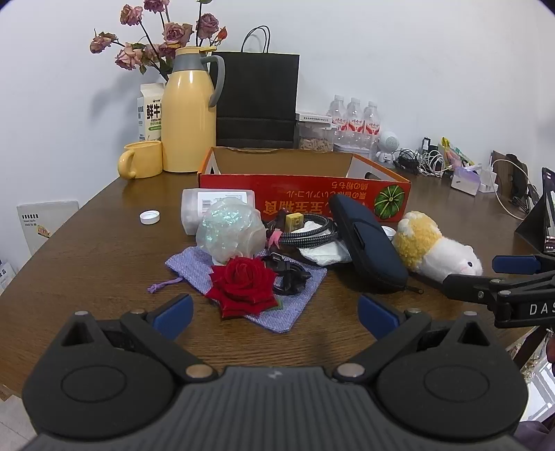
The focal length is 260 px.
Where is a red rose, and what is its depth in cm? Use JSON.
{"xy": [243, 284], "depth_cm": 19.8}
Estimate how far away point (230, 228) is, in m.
0.224
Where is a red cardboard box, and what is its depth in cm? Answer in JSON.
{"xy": [293, 180], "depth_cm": 34.0}
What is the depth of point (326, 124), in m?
0.677
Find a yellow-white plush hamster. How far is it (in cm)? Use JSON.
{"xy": [426, 252], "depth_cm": 24.9}
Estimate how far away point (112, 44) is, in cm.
57.2
